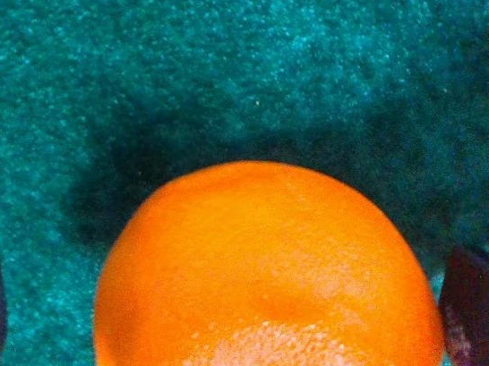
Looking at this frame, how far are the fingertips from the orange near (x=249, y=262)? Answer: Roughly 1.1 inches.
